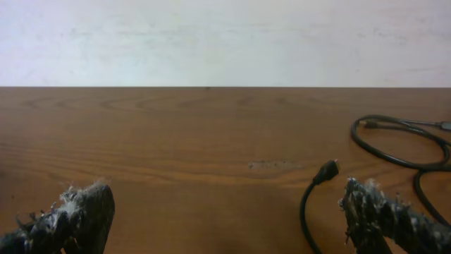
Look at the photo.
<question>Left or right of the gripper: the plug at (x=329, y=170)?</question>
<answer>right</answer>
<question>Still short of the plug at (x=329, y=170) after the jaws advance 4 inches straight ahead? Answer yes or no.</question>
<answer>yes</answer>
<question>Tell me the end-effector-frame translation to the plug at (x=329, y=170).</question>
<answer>5.9 inches right, 4.8 inches down, 7.9 inches forward</answer>
